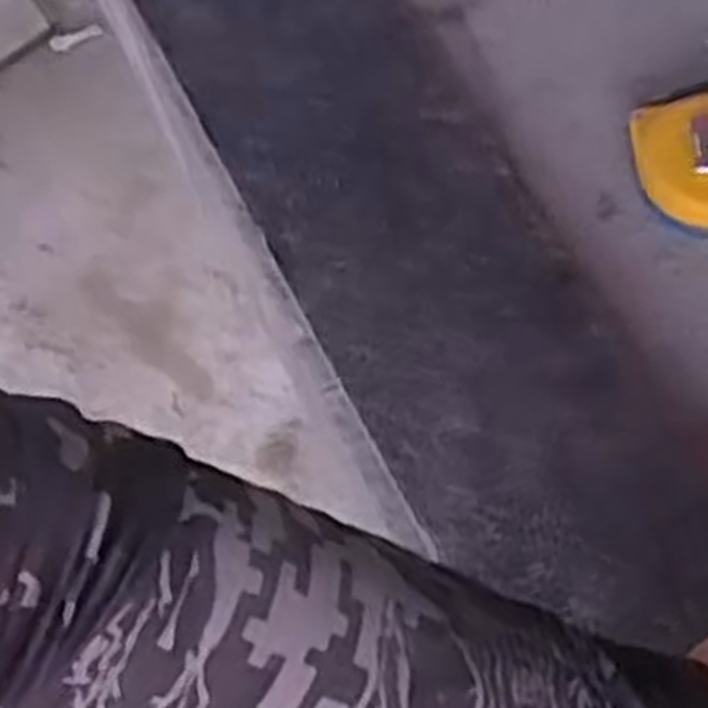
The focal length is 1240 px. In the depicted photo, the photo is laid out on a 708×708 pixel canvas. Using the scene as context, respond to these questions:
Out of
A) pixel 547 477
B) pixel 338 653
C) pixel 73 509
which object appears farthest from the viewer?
pixel 547 477

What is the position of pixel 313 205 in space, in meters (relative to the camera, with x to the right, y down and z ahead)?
(-0.022, -0.081, 0.679)

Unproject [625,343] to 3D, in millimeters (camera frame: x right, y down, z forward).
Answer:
(139, -6, 627)

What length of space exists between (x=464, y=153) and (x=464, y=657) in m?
0.376

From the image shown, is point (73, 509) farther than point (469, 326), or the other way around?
point (469, 326)

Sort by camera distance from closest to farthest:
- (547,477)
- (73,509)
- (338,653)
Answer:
(73,509), (338,653), (547,477)

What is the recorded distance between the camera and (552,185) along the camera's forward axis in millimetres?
670

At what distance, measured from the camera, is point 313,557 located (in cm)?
33.2

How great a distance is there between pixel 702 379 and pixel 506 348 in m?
0.102

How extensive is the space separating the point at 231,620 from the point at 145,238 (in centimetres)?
139.4

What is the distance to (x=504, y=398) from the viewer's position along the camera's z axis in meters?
0.613

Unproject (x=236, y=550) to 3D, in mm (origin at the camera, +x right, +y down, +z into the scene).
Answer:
(-29, 50, 314)

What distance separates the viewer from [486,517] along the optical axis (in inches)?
23.52

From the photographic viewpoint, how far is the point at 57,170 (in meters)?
1.733

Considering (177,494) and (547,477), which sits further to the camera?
(547,477)

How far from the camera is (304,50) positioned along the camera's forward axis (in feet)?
2.344

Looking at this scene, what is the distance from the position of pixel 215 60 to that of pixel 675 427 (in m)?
0.336

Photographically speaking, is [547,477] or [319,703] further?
[547,477]

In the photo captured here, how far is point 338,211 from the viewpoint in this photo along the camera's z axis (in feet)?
2.217

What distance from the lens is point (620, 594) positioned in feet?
1.876

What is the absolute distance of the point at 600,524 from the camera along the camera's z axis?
0.587 meters

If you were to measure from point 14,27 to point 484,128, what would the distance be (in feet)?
4.349

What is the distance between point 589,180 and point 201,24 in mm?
245
